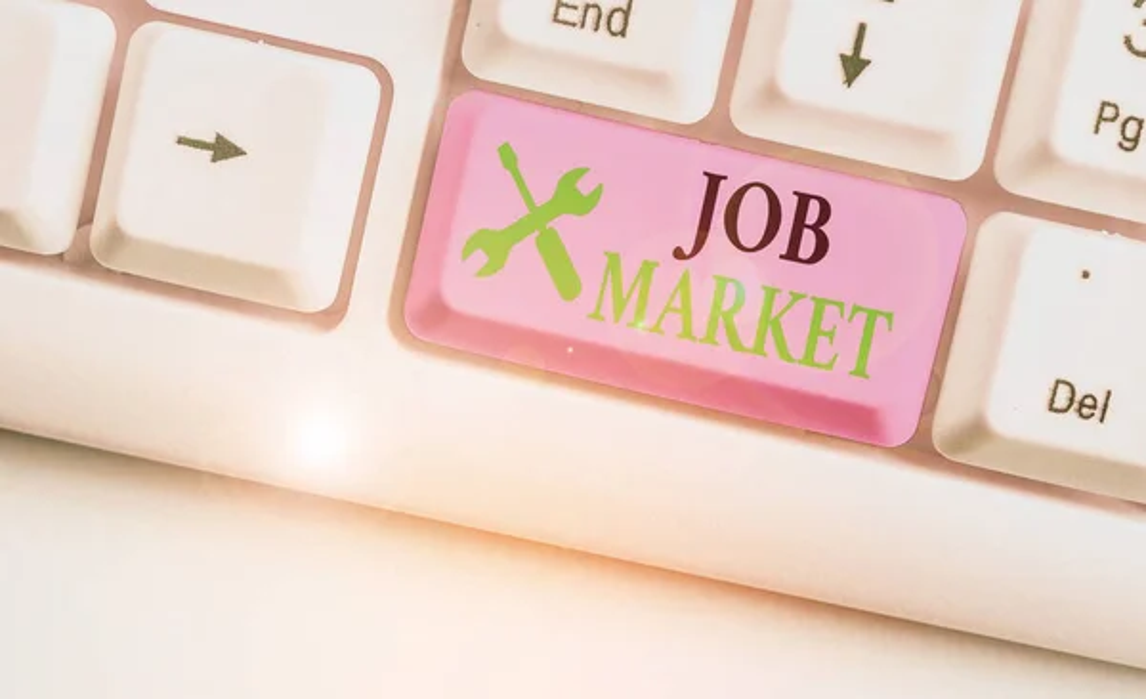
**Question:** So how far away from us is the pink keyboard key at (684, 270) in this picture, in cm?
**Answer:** Around 11.2 centimeters.

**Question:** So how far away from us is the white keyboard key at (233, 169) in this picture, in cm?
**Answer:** Around 11.0 centimeters.

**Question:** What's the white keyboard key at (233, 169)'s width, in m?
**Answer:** The white keyboard key at (233, 169): about 0.018 meters.

